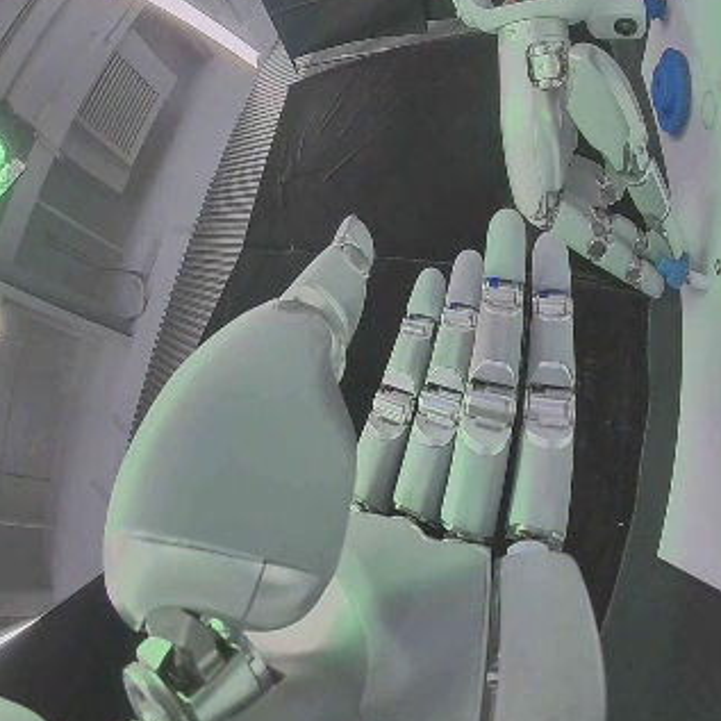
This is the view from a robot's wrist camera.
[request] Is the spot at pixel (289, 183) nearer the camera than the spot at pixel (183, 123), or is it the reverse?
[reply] spot at pixel (289, 183)
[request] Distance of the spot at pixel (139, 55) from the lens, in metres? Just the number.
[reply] 1.26
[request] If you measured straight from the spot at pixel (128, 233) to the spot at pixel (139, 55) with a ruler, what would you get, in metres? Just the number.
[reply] 0.97
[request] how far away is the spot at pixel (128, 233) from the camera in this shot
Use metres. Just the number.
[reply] 1.55
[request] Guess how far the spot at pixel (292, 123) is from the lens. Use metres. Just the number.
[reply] 1.19
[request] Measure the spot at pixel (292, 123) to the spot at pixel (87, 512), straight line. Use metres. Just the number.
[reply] 2.12
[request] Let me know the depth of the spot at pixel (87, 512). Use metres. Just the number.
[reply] 1.34
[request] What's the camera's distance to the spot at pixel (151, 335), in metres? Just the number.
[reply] 1.46
